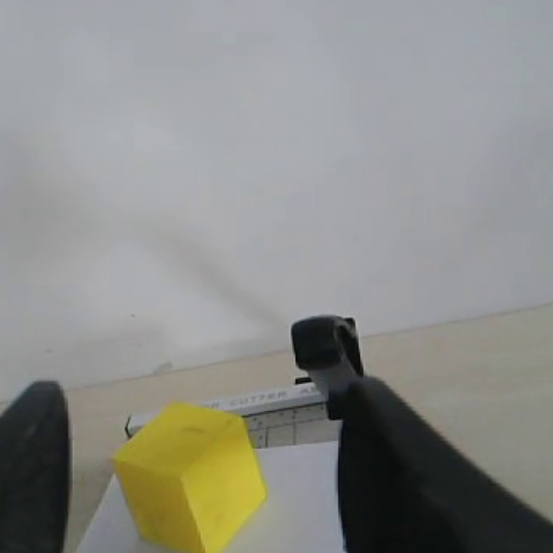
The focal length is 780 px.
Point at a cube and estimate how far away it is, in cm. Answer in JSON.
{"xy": [190, 479], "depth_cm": 44.4}
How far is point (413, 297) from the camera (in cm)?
71.7
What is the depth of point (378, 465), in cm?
9.9
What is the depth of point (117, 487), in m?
0.559
